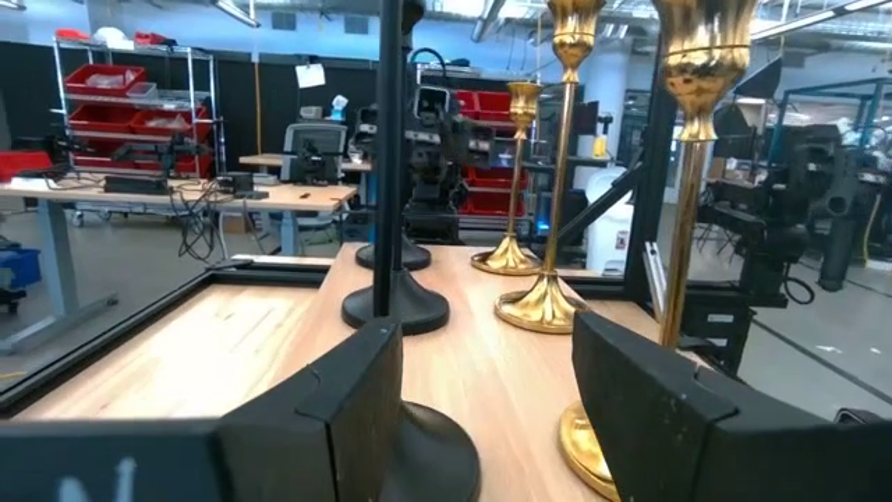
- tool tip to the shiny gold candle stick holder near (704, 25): 4 in
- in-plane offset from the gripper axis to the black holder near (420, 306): left: 1 in; down: 3 in
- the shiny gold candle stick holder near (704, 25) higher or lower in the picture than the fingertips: higher
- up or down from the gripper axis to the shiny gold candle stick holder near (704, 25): up
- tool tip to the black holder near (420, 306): 7 in
